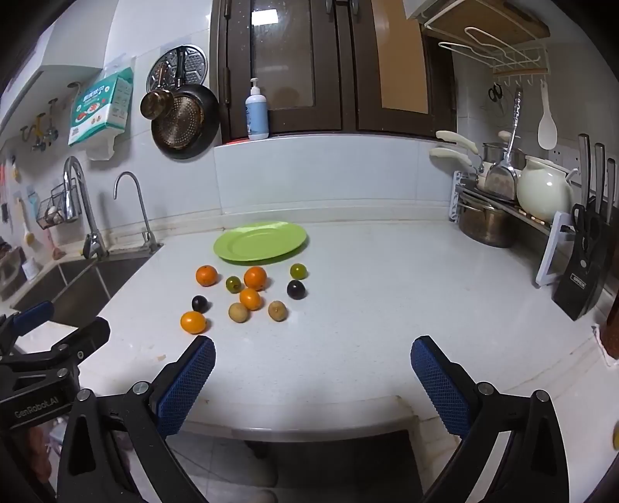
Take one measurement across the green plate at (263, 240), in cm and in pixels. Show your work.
Real span: about 21.9 cm
Edges: (213, 250), (305, 232)
Apparent span = sqrt((305 - 213)^2 + (250 - 232)^2) = 94 px
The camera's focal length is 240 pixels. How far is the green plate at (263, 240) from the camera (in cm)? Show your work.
Distance from the camera = focal length * real span / apparent span = 240 * 21.9 / 94 = 55.9 cm
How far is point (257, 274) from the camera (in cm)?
38.0
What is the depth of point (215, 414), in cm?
19.9
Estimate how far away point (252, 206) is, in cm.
66.6
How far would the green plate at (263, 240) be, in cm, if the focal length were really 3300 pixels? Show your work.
Distance from the camera = focal length * real span / apparent span = 3300 * 21.9 / 94 = 768.8 cm
